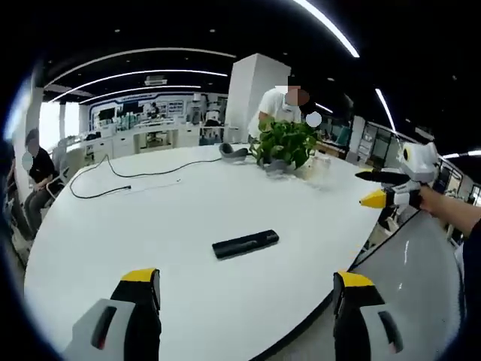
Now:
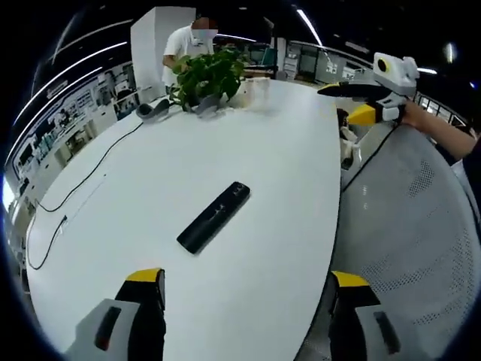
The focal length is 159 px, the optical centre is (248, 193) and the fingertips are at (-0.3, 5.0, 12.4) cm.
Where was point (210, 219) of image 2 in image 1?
[242, 244]
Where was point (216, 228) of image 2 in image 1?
[243, 251]
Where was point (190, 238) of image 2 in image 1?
[221, 249]
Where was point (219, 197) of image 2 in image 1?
[254, 234]
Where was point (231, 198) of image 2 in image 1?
[263, 239]
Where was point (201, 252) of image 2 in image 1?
[225, 260]
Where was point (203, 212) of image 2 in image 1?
[239, 238]
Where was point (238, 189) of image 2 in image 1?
[271, 235]
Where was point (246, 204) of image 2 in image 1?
[272, 246]
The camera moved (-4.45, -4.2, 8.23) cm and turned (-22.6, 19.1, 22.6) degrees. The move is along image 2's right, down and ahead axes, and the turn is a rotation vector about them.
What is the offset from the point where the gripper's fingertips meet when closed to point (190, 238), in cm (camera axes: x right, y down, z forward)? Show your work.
Same point in image 1: (221, 249)
Lens distortion: small
With the camera's turn undone = (221, 249) rotated by (22.6, -19.1, -22.6) degrees = (179, 204)
Parallax in y = 204 − 238 = -34 px
Pixels from centre = 204 − 193 = 11 px
Depth = (focal length × move down − pixels from centre × move ahead) / parallax = (159 × (-4.2) − 11 × 8.23) / (-34) = (-667.8 − 90.53) / (-34) = -758.33 / (-34) = 22.3 cm
Right of the camera ≈ -8.8 cm
Down from the camera ≈ 6.8 cm
From the fingertips = (right, down, depth) − fingertips = (-8.8, 6.8, 22.3) − (-0.3, 5.0, 12.4) = (-8.5, 1.8, 9.9) cm
Between the fingers? no
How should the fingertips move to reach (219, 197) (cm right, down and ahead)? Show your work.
Same point in image 1: (254, 234)
Lens distortion: too large to triangulate
Depth by eye ≈ 27.3 cm
Right of the camera ≈ -5.2 cm
Down from the camera ≈ 0.7 cm
From the fingertips = (right, down, depth) − fingertips = (-5.2, 0.7, 27.3) − (-0.3, 5.0, 12.4) = (-4.9, -4.3, 14.9) cm
Between the fingers? no
